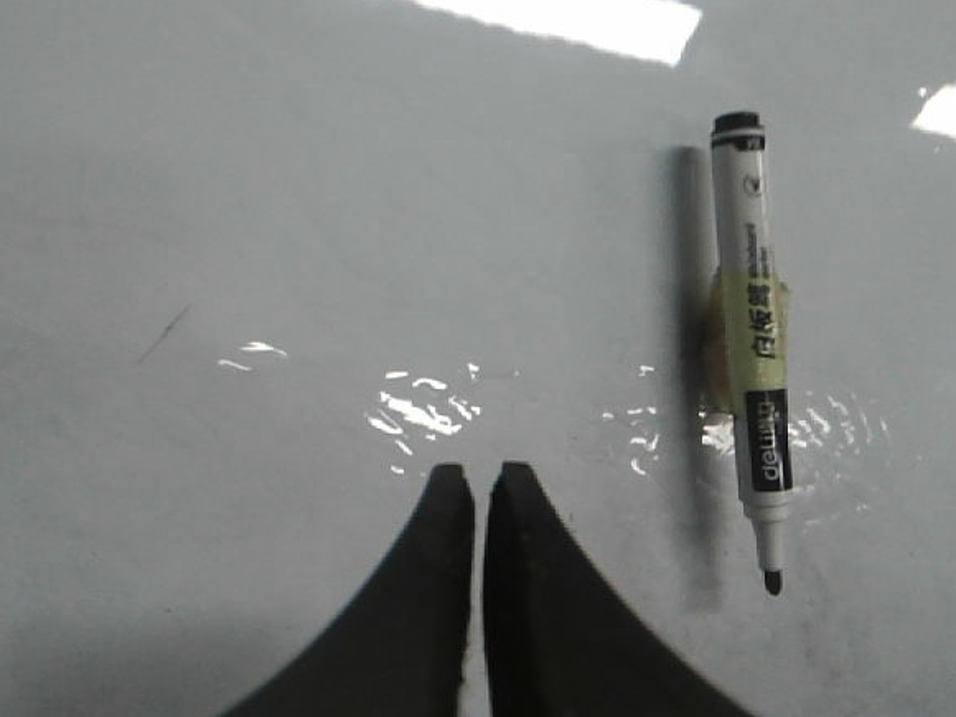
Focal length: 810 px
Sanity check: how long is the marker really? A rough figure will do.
141 mm
